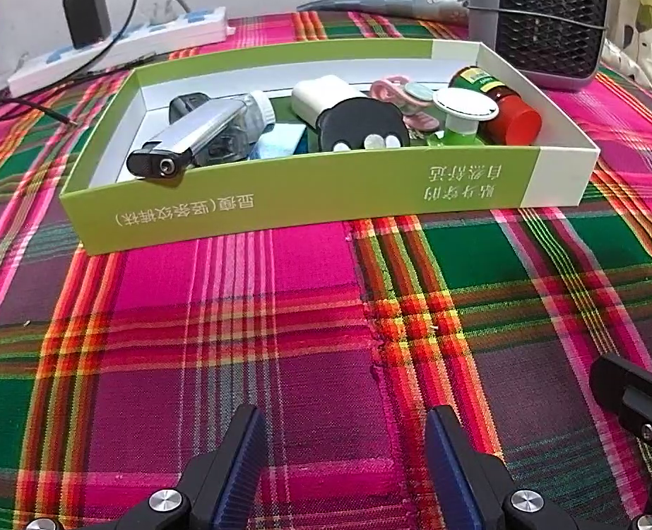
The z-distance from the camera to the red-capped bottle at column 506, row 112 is twenty-one centimetres.
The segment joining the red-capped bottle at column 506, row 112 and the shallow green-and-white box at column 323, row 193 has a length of twelve centimetres.
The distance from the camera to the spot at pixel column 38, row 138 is twenty-eight centimetres.
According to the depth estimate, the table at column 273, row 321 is fifteen centimetres from the camera.
